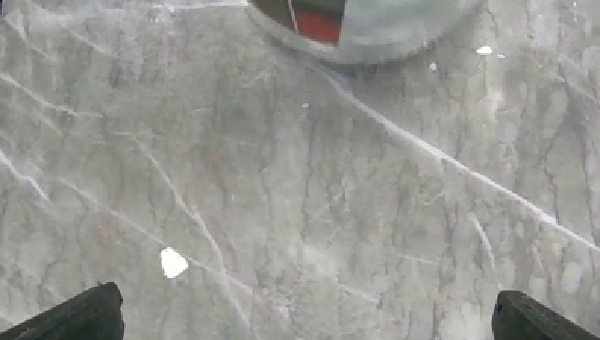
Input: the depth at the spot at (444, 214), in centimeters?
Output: 22 cm
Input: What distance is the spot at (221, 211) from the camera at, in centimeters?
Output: 22 cm
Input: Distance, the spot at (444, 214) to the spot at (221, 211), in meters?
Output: 0.07 m
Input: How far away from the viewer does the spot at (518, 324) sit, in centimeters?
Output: 12 cm
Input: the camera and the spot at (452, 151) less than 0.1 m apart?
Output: no
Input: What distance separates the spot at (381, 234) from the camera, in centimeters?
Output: 22 cm
